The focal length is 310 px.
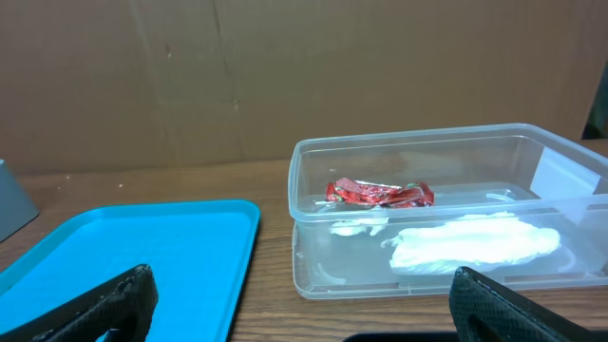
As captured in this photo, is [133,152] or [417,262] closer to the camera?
[417,262]

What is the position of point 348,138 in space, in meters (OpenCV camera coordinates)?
(0.064, -0.043, 0.420)

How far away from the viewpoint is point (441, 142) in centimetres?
42.1

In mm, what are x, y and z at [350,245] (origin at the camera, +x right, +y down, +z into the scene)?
(46, 72, 293)

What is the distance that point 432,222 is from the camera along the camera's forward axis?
276 mm

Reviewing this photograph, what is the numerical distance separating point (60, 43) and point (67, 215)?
0.319 m

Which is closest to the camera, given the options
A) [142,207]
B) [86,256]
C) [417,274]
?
[417,274]

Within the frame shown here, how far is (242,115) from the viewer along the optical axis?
0.612 meters

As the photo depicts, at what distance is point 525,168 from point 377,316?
298 mm

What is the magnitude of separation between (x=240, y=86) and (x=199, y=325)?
0.423 metres

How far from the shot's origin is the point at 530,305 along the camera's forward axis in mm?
68

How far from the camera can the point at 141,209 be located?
1.597 ft

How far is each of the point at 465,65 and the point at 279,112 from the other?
13.73 inches

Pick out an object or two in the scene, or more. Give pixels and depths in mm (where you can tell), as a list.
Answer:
- clear bin (313,275)
- tray (142,252): 404 mm

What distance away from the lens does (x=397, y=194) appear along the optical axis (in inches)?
15.08

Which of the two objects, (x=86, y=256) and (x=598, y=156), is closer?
(x=598, y=156)

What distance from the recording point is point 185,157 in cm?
66.0

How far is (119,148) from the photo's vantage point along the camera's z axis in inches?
26.04
